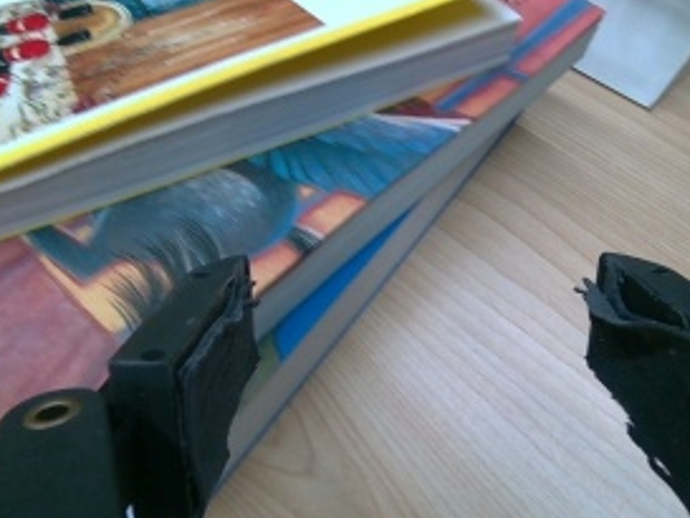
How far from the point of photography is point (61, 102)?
150mm

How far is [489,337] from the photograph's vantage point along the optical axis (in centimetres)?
18.7

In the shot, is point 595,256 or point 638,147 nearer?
point 595,256

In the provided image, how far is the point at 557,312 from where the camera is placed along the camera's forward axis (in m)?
0.193

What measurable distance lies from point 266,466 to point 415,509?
0.146ft

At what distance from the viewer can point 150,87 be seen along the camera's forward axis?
0.496 feet

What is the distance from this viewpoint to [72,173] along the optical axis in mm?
144

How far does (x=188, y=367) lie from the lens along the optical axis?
2.76 inches

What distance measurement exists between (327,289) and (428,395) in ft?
0.163

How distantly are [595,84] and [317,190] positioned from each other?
0.190 meters

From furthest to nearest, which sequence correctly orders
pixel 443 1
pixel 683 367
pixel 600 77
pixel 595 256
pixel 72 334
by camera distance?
pixel 600 77 → pixel 595 256 → pixel 443 1 → pixel 72 334 → pixel 683 367

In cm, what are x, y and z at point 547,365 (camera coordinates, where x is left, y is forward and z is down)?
(-6.8, 18.1, 3.6)

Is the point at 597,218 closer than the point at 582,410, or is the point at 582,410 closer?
the point at 582,410

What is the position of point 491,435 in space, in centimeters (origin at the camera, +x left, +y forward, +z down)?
(-4.5, 16.7, 5.4)

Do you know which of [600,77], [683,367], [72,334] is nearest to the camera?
[683,367]

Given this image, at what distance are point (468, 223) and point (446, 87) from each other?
0.058 meters

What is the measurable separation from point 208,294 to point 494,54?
5.64 inches

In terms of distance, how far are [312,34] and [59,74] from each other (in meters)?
0.073

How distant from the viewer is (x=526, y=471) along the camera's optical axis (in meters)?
0.161

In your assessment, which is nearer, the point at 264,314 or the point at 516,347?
the point at 264,314

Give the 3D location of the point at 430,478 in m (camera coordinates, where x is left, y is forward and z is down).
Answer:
(-0.025, 0.160, 0.064)

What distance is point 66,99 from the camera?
15.1 centimetres

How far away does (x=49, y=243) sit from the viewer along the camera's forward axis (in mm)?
147
